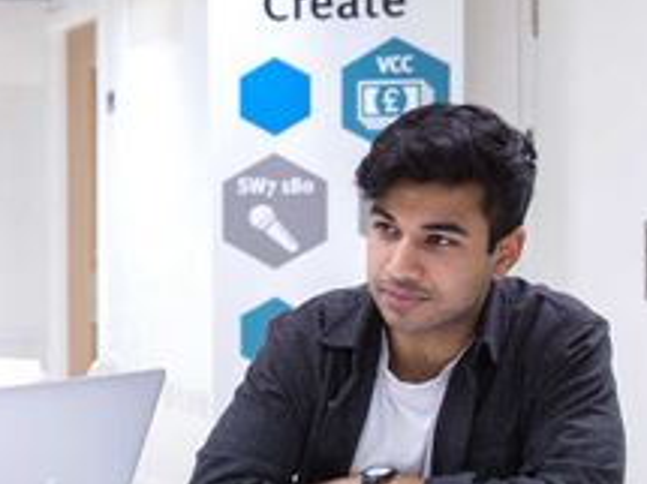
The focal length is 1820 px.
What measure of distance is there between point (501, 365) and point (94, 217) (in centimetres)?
741

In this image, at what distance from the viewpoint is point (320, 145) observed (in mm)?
5693

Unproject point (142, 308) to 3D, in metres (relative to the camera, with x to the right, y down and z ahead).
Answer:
(-0.85, 0.31, 8.52)

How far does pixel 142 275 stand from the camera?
849 cm

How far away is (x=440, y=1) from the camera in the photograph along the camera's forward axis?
5631 millimetres

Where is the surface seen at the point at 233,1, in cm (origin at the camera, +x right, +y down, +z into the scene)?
(-29, -75, 570)

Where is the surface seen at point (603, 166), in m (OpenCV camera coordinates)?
(0.78, -0.21, 5.42)

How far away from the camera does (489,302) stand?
8.70 ft

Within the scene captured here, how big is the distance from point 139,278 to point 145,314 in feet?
0.58

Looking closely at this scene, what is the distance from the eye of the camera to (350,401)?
103 inches

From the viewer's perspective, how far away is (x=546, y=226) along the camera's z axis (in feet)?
18.6

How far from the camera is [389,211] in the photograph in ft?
8.64

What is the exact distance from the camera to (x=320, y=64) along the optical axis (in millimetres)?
5713

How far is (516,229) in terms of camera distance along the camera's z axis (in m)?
2.71
